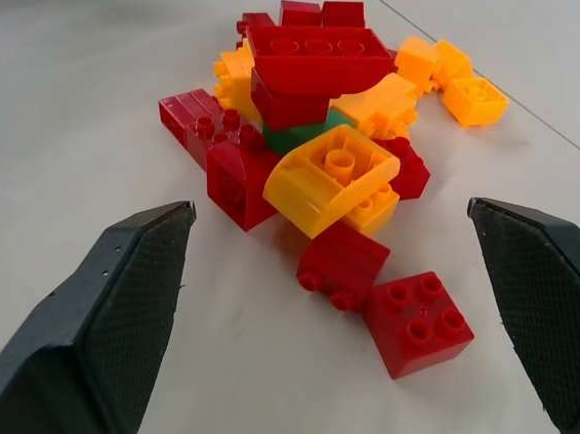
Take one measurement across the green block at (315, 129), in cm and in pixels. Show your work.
Real size ≈ 4.2 cm
Edge pixels: (267, 141), (353, 121)
Apparent size = sqrt((353 - 267)^2 + (141 - 121)^2) = 88 px
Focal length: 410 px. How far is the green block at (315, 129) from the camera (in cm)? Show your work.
Distance from the camera = focal length * real size / apparent size = 410 * 4.2 / 88 = 19.6 cm
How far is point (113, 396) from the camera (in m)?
0.062
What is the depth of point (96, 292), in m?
0.061
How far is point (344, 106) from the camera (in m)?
0.202
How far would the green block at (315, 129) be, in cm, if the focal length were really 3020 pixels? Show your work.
Distance from the camera = focal length * real size / apparent size = 3020 * 4.2 / 88 = 144.1 cm
